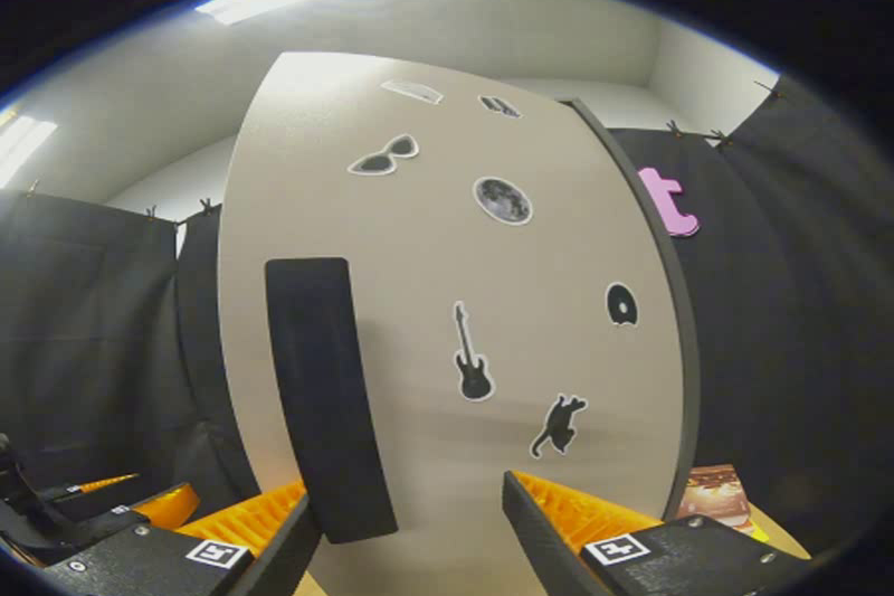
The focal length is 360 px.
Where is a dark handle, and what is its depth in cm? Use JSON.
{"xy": [325, 395], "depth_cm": 12.1}
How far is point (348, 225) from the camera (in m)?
0.162
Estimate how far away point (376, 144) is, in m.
0.175
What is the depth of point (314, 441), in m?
0.120
